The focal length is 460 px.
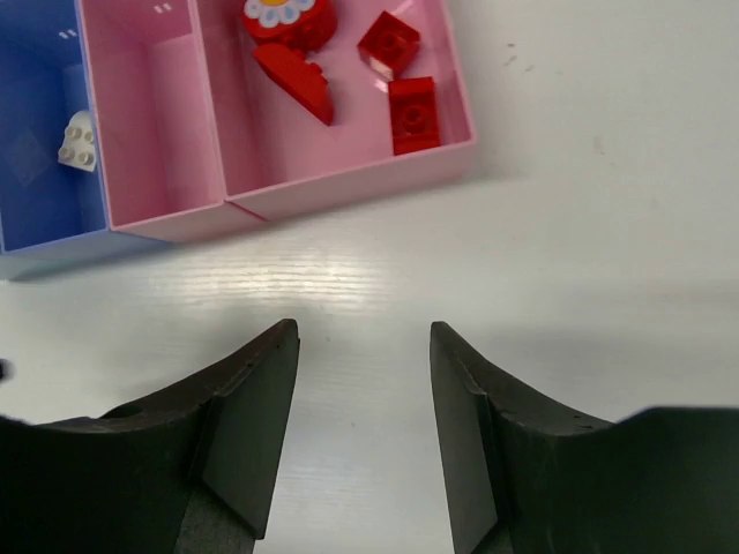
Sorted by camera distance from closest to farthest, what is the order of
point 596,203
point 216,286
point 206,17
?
point 206,17 → point 596,203 → point 216,286

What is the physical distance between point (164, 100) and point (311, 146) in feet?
0.40

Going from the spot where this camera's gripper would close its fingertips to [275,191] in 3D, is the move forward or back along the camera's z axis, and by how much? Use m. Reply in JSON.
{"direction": "forward", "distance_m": 0.113}

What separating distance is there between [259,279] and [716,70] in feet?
1.14

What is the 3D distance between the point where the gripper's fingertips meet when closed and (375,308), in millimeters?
172

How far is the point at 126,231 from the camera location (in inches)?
10.86

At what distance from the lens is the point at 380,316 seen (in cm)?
32.0

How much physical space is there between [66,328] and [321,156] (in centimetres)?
23.8

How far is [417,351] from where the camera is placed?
316 mm

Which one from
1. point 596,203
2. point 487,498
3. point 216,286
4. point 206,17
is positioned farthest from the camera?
point 216,286

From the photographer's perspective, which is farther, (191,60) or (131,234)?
(191,60)

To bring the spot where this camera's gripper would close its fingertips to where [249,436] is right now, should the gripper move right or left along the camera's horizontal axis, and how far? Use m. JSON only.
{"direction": "left", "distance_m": 0.022}

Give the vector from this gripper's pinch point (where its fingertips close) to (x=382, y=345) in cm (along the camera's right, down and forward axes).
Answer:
(0.8, 3.1, 16.9)

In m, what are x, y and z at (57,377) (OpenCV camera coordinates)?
(-0.249, 0.080, 0.345)

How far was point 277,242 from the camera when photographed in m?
0.33

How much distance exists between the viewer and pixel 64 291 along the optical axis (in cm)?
34.8

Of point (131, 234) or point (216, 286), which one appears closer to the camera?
point (131, 234)

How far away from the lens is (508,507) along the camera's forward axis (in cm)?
6.2

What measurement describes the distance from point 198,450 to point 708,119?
36.6 centimetres

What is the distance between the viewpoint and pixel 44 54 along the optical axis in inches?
13.23

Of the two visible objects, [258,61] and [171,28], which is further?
[171,28]

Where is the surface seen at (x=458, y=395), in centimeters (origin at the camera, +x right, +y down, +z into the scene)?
(1.6, 2.5, 9.4)

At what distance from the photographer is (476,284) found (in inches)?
12.35

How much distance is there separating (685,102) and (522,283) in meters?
0.17

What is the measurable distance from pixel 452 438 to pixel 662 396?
0.856 ft

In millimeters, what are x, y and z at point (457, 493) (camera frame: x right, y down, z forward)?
(16, 46, 95)

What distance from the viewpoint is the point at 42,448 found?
43 millimetres
